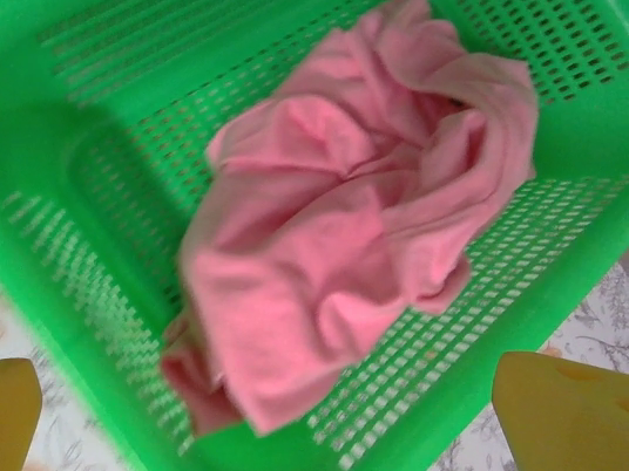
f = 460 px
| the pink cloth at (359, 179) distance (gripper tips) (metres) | 0.192 |
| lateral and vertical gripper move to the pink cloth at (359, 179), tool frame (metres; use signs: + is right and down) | 0.058, 0.030 |
